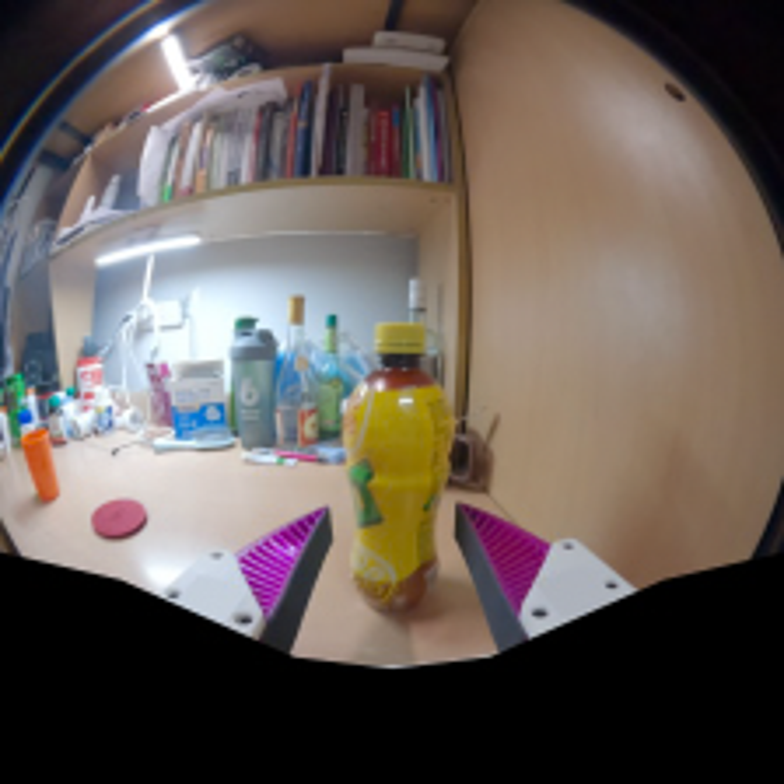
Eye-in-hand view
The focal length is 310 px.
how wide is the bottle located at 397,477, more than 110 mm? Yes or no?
no
